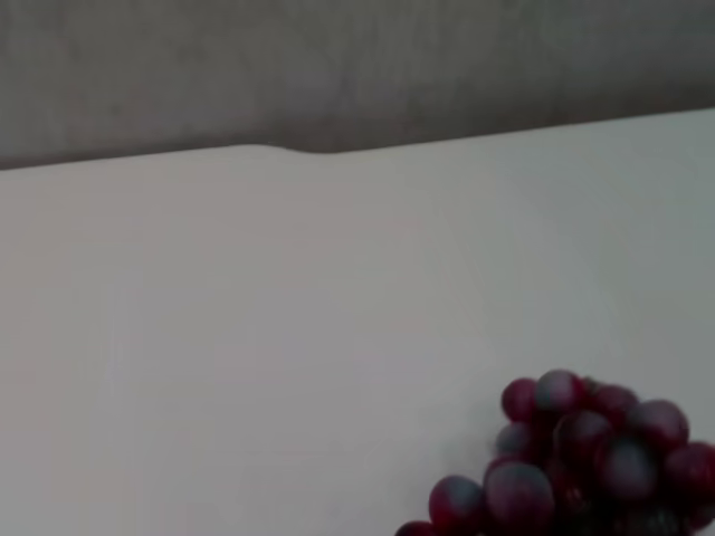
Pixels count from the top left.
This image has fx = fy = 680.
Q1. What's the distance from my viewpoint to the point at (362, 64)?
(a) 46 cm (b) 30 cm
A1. (a)

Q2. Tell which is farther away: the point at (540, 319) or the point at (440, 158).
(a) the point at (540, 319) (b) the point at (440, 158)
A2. (b)

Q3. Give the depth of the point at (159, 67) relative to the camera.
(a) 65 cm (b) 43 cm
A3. (b)

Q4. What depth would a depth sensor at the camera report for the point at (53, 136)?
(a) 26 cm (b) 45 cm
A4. (b)

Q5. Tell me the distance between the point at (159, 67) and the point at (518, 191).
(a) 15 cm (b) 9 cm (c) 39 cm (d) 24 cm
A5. (d)

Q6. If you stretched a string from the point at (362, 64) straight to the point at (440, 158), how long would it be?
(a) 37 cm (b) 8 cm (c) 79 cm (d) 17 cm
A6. (b)

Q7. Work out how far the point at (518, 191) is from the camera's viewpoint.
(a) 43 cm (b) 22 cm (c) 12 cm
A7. (a)

